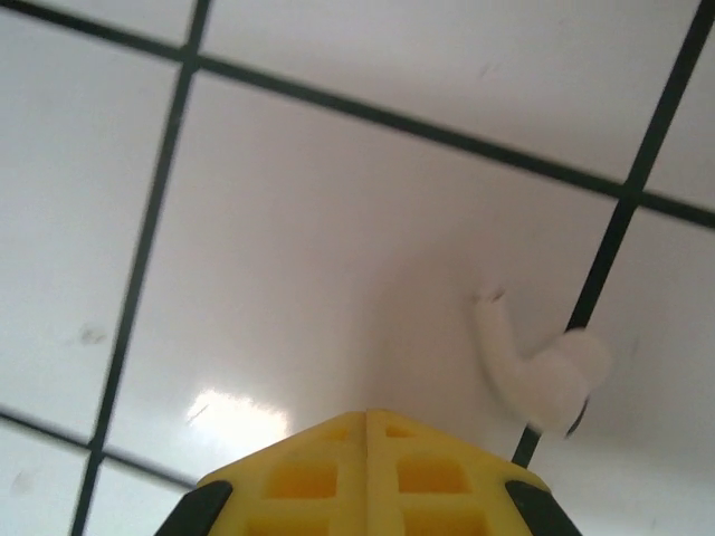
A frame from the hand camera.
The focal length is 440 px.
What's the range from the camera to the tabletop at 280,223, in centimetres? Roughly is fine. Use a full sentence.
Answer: Relative to the camera, the tabletop at 280,223 sits at a depth of 10 centimetres.
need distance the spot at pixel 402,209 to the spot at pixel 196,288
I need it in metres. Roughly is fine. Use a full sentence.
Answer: The segment joining the spot at pixel 402,209 and the spot at pixel 196,288 has a length of 0.05 metres.
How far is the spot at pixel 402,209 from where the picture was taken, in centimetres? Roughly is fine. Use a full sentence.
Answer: The spot at pixel 402,209 is at a depth of 10 centimetres.
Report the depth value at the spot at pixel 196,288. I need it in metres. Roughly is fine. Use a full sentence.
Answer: In this image, the depth of the spot at pixel 196,288 is roughly 0.10 metres.
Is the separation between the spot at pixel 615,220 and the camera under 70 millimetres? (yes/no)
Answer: no
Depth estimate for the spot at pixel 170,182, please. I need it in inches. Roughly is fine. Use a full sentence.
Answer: The spot at pixel 170,182 appears at a camera distance of 4 inches.
